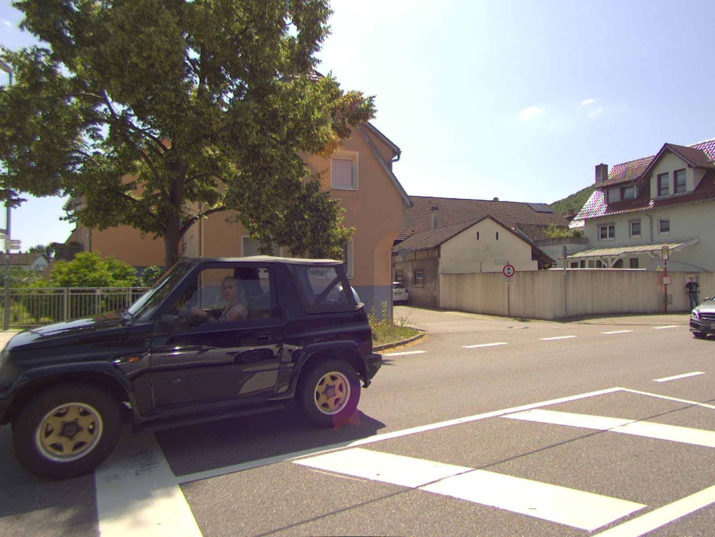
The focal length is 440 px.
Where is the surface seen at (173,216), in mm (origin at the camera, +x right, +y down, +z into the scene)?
(-4071, -1097, 9710)

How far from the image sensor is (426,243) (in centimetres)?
2699

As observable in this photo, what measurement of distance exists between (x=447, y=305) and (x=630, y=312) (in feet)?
31.1

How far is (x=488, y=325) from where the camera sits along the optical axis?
49.0ft

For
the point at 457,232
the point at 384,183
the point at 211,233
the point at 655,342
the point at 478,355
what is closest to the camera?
the point at 478,355

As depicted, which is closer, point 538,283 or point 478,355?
point 478,355

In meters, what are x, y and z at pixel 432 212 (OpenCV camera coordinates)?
(6.14, -4.40, 35.90)

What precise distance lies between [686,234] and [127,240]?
120ft

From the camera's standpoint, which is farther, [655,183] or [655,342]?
[655,183]

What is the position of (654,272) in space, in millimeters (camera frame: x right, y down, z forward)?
(14210, 187, 21100)

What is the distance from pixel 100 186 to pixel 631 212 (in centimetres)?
3661

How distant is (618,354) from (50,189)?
13.0 meters

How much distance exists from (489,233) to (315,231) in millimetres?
19862

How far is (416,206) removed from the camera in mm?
42651

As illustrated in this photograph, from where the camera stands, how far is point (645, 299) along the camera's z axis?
2085cm

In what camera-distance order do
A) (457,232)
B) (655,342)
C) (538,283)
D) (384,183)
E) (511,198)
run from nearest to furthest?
(655,342)
(384,183)
(538,283)
(457,232)
(511,198)

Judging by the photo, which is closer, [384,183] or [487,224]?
[384,183]

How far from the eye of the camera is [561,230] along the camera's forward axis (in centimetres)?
3753

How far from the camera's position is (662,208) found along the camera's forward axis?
32.0 m

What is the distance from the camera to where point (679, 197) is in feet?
100

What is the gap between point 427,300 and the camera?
2822cm

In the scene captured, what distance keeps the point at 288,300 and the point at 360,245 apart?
12439mm

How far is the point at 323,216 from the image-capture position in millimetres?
10465
